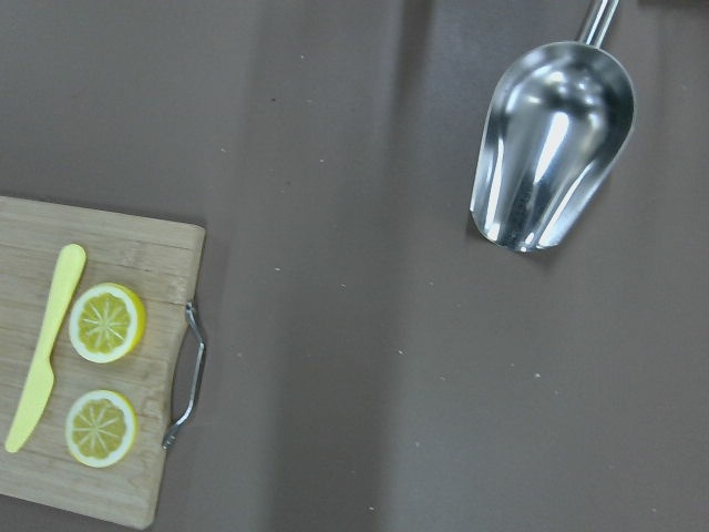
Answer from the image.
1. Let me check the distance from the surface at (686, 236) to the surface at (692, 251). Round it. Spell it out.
one centimetre
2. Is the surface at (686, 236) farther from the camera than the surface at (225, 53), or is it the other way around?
the surface at (225, 53)
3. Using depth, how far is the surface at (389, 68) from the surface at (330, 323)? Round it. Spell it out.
twenty-one centimetres
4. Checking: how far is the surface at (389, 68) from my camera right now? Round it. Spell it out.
forty-two centimetres
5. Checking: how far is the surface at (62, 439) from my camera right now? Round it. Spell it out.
forty-one centimetres
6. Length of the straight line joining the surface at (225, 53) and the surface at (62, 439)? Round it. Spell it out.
thirty-four centimetres
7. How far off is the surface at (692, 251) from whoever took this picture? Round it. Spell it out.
thirty-eight centimetres
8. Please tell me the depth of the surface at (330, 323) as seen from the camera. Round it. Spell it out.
forty-one centimetres
